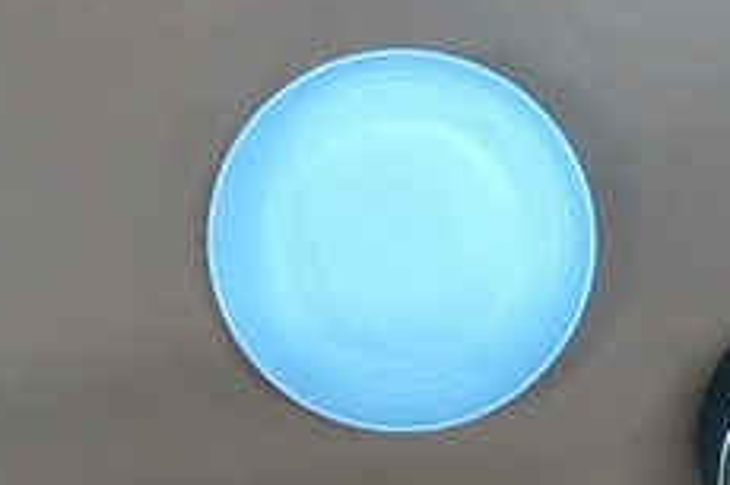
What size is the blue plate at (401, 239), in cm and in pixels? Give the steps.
Physical size ≈ 20.2 cm
Edges: (207, 242), (598, 242)
Size in the image = 598 - 207 = 391 px
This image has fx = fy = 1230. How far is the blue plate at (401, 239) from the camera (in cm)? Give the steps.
Distance = focal length × physical size / size in the image = 1230 × 20.2 / 391 = 63.5 cm
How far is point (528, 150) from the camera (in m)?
0.649
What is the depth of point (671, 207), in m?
0.660
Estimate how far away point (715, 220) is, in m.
0.661
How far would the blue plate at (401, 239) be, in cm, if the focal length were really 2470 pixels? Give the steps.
Distance = focal length × physical size / size in the image = 2470 × 20.2 / 391 = 127.6 cm
